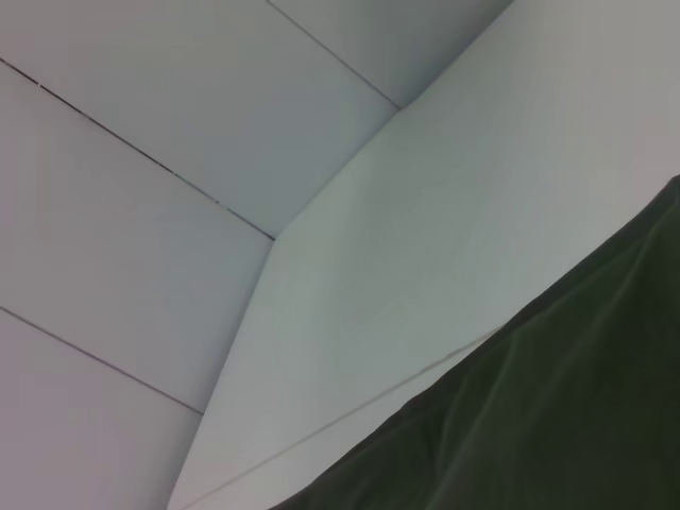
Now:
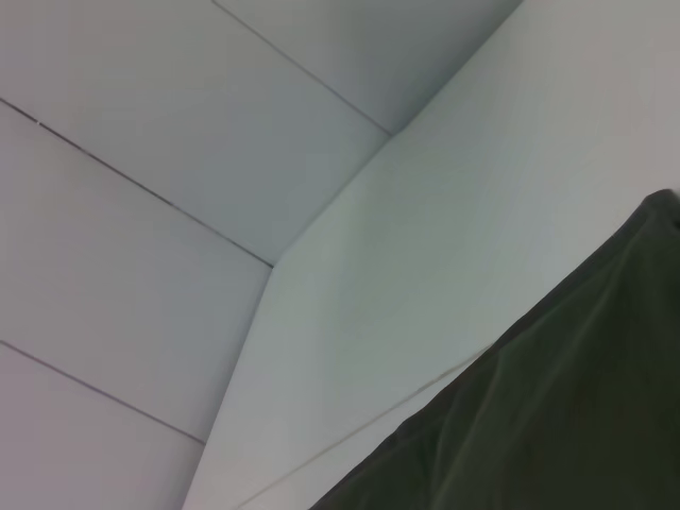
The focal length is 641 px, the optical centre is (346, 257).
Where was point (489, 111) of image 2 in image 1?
[504, 85]
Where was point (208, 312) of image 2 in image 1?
[208, 283]
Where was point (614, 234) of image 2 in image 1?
[638, 215]
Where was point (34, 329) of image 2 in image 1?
[32, 295]
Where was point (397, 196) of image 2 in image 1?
[405, 170]
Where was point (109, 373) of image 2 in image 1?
[107, 341]
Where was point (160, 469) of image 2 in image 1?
[157, 438]
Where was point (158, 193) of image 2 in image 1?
[160, 161]
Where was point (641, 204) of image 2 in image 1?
[666, 186]
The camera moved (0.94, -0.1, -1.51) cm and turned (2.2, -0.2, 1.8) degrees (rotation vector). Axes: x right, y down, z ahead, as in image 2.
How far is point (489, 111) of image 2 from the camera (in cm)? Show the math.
Same point in image 1: (504, 85)
Lens distortion: small
Corrected for the turn = (504, 85) rotated by (-2.2, 0.2, -1.8) degrees = (500, 106)
Parallax in x = 500 - 489 = 11 px
Pixels from centre = 500 - 346 = 154 px
Depth = (focal length · move right - pixels from centre · move ahead) / parallax = (641 · 0.94 - 154 · (-1.51)) / 11 = (602.54 - (-232.54)) / 11 = 835.08 / 11 = 75.9 cm
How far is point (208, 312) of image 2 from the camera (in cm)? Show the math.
Same point in image 1: (208, 283)
Lens distortion: small
Corrected for the turn = (208, 283) rotated by (-2.2, 0.2, -1.8) degrees = (211, 312)
Parallax in x = 211 - 208 = 3 px, too small to triangulate
Depth by eye ≈ 116.4 cm
